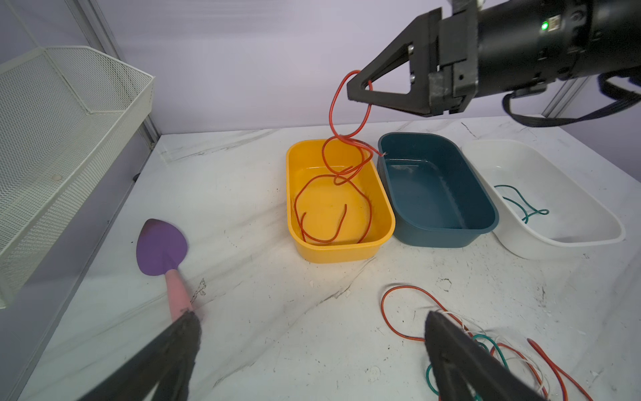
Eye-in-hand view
Which side of the photo is the pink handle on, left or right?
=> left
In a 1x2 grid whose cells are indexed by decreasing x, which cell contains the pink handle, column 0 or column 1?
=> column 1
